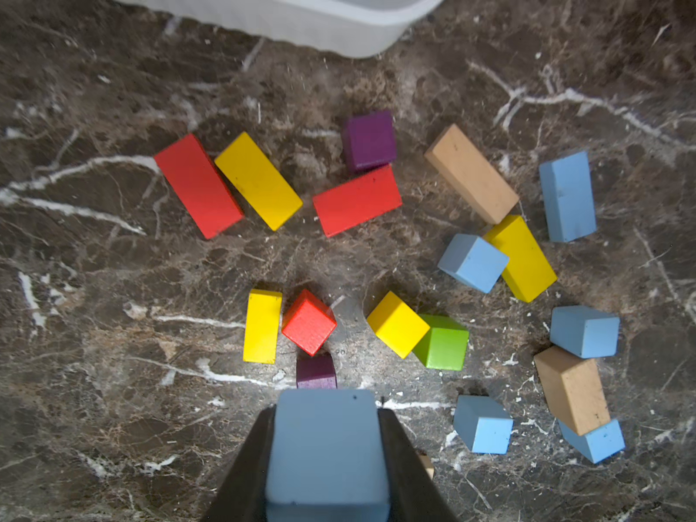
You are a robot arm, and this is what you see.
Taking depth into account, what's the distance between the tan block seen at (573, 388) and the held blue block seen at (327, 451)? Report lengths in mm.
~256 mm

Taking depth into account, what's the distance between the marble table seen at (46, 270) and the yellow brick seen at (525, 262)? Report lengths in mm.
~358 mm

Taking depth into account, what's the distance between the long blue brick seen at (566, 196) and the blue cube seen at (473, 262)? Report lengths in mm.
~94 mm

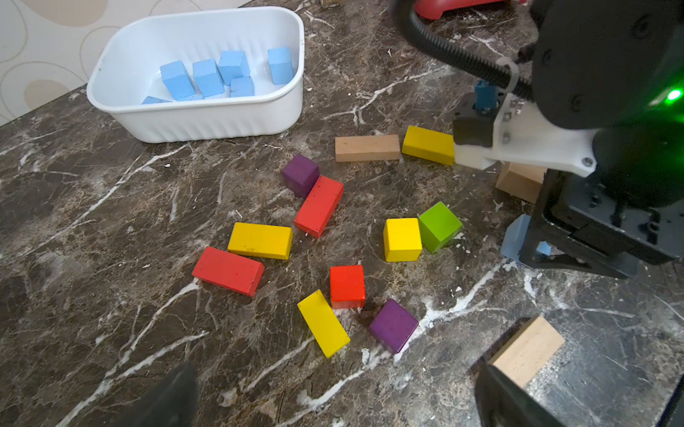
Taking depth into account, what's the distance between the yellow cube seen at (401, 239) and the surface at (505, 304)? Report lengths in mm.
~111 mm

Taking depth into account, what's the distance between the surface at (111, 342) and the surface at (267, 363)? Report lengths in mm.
~147 mm

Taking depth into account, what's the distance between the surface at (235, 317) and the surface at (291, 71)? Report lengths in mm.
~304 mm

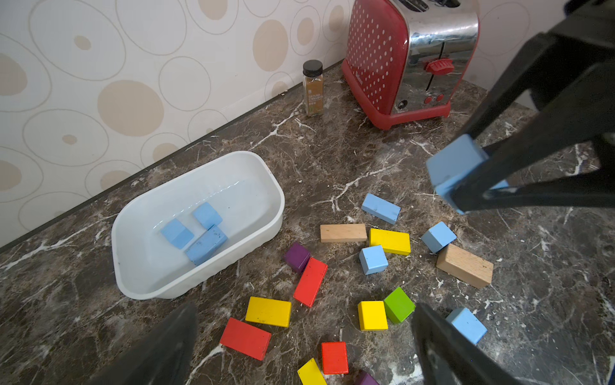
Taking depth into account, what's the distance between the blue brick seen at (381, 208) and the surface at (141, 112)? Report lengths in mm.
~500 mm

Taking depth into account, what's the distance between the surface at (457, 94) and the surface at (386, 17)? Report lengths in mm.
~303 mm

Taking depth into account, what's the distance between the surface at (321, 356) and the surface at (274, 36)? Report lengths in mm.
~616 mm

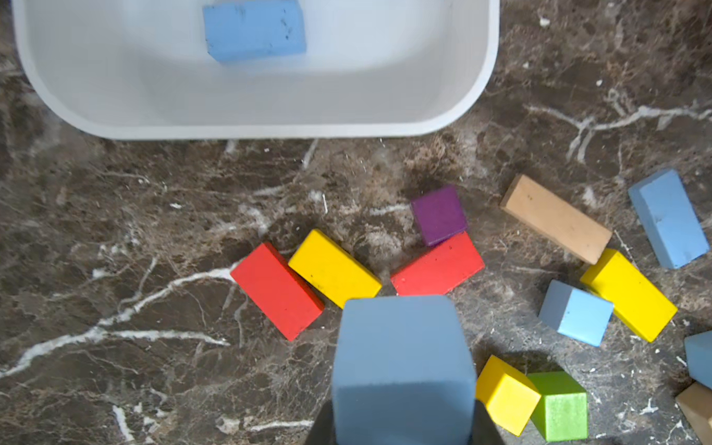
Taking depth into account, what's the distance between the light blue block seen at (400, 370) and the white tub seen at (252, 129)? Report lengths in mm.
~150 mm

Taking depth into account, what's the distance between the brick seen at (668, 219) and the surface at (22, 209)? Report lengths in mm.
~447 mm

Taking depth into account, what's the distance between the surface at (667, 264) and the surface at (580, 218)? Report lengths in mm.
~75 mm

